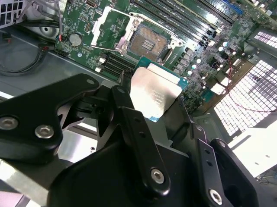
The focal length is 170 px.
> Of the cpu cover @ x=96, y=31 and the point at x=119, y=87, is the latter farther from the camera? (yes/no)
No
> Of the point at x=172, y=96 and the point at x=226, y=75, is the latter farther from the camera? (yes/no)
Yes
> Of the point at x=191, y=159 and the point at x=59, y=47, is the latter farther from the camera? (yes/no)
Yes
> Of the point at x=238, y=160 and the point at x=61, y=47, is the latter farther from the camera? (yes/no)
Yes
